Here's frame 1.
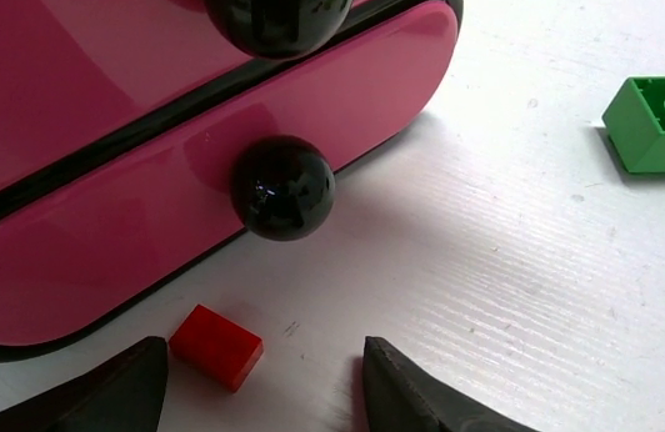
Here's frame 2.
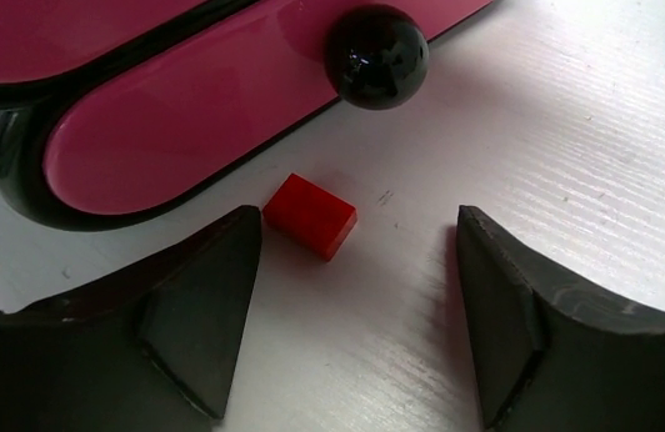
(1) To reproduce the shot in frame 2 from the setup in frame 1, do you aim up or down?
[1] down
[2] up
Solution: 1
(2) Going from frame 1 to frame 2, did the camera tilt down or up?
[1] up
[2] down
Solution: 2
